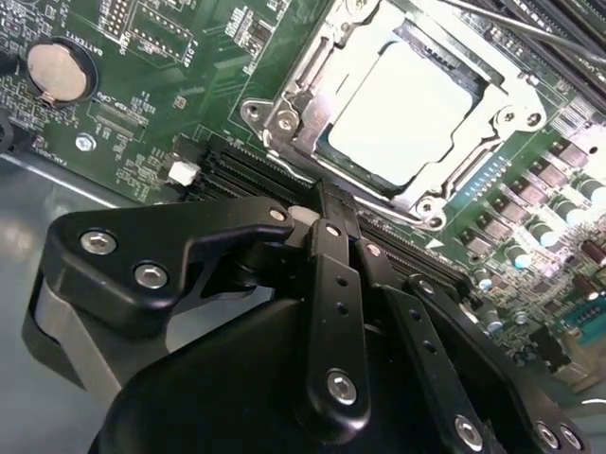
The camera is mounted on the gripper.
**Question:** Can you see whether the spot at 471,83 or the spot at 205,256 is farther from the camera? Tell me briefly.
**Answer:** The spot at 471,83, I'd say.

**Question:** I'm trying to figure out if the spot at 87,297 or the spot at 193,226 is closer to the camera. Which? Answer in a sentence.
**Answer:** The spot at 87,297 sits closer.

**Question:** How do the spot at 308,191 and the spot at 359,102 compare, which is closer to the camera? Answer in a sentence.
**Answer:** It looks like the spot at 359,102 is nearer.

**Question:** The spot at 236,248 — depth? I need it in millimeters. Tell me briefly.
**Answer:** 107 millimeters from the camera.

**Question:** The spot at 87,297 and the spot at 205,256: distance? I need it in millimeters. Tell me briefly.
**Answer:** Approximately 30 millimeters.

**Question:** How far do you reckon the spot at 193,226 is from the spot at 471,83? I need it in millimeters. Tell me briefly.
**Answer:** Roughly 113 millimeters.

